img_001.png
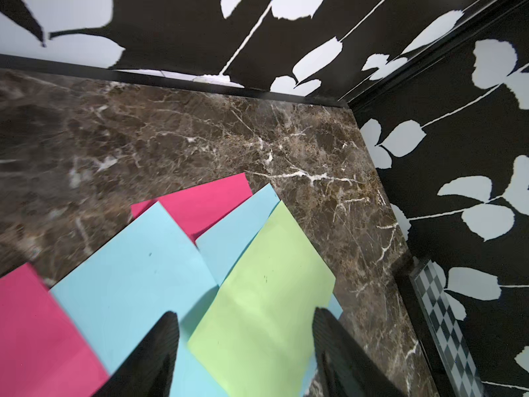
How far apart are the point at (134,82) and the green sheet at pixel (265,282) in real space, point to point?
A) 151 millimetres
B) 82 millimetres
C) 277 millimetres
C)
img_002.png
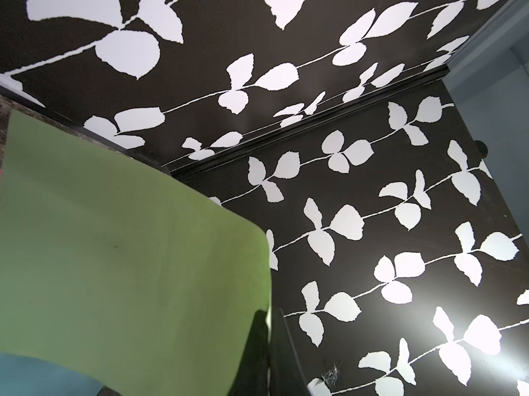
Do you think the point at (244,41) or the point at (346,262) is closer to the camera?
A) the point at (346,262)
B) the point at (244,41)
B)
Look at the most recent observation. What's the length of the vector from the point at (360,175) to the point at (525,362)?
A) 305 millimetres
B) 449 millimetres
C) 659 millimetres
C)
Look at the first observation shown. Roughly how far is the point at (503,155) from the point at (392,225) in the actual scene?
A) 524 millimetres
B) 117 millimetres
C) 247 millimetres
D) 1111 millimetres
C)
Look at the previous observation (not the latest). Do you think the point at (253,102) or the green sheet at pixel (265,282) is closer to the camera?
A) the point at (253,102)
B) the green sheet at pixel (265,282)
B)
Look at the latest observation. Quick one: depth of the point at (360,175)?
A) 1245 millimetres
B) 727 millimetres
B)
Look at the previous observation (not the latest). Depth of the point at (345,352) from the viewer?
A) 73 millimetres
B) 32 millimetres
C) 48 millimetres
A)
